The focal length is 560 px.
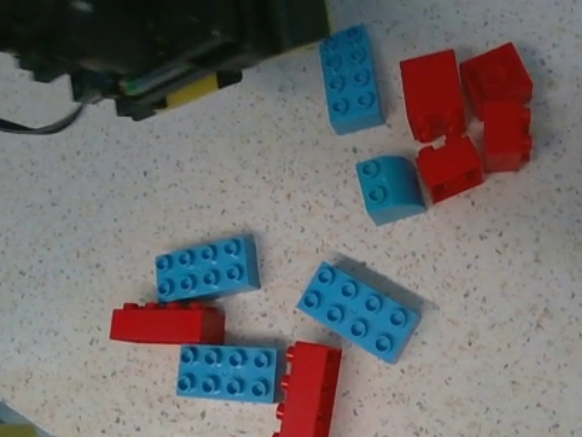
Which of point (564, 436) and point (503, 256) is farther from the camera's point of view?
point (503, 256)

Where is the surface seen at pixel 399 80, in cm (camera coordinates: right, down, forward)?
(7.0, -8.9, 36.2)

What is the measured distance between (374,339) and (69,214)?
0.256 m

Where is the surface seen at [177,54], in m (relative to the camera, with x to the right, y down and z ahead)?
(-0.043, -0.062, 0.217)

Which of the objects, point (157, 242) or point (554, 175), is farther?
point (157, 242)

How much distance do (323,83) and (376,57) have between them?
0.039m

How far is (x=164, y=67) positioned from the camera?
0.227m

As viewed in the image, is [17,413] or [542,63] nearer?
[542,63]

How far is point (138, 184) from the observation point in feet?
1.342

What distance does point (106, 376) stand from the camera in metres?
0.375

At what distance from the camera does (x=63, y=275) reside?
0.410m

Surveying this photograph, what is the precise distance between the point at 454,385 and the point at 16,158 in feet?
1.235

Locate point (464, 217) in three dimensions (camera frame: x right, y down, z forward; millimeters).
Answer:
(102, -1, 324)

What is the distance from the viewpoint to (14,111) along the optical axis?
473mm

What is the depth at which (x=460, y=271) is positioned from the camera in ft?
1.036

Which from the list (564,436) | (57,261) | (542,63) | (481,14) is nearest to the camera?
(564,436)

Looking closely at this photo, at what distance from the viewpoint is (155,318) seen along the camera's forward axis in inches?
13.31

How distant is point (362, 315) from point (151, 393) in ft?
0.500

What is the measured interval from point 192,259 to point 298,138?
0.106 meters

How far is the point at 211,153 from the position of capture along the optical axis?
39.6cm

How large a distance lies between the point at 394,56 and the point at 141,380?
271mm

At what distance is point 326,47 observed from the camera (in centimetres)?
36.1

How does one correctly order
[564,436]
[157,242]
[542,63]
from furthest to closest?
[157,242] → [542,63] → [564,436]
